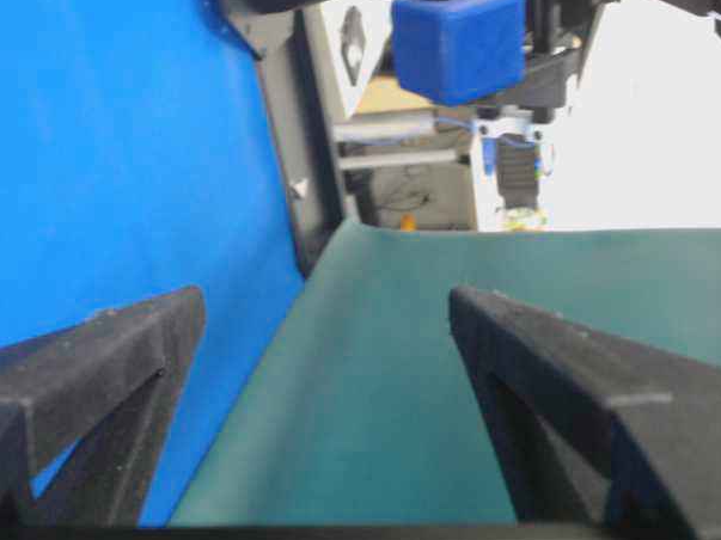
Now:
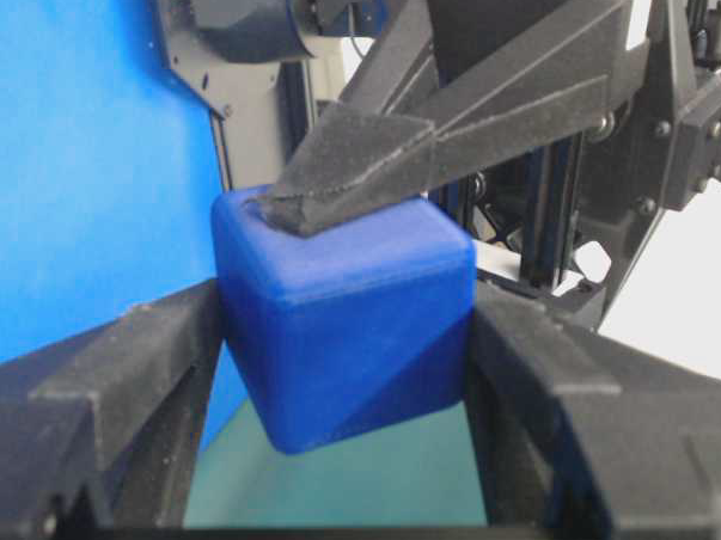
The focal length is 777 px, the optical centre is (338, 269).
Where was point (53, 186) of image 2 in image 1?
[161, 108]
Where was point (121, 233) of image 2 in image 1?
[205, 149]
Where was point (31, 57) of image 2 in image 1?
[139, 10]
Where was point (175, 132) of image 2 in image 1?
[228, 72]
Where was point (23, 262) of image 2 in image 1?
[151, 164]
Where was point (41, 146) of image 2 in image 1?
[151, 77]
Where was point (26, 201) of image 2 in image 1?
[148, 118]
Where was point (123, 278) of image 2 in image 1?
[210, 185]
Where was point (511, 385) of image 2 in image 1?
on the gripper
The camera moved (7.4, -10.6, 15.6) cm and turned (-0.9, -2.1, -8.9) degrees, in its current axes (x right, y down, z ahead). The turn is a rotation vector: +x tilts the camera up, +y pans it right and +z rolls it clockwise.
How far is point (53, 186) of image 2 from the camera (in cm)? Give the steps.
Match in image 1: (161, 108)
Lens distortion: small
Corrected for the turn = (161, 108) rotated by (0.9, 2.1, 8.9) degrees = (218, 73)
Disparity in x = 218 − 53 = 165 px
Pixels from centre = 218 − 338 = -120 px
Depth = (focal length × move right − pixels from centre × move ahead) / disparity = (777 × 7.4 − (-120) × 15.6) / 165 = (5749.8 − (-1872)) / 165 = 7621.8 / 165 = 46.2 cm
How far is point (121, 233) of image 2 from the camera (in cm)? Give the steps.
Match in image 1: (205, 149)
Lens distortion: small
Corrected for the turn = (205, 149) rotated by (0.9, 2.1, 8.9) degrees = (255, 120)
Disparity in x = 255 − 121 = 134 px
Pixels from centre = 255 − 338 = -83 px
Depth = (focal length × move right − pixels from centre × move ahead) / disparity = (777 × 7.4 − (-83) × 15.6) / 134 = (5749.8 − (-1294.8)) / 134 = 7044.6 / 134 = 52.6 cm
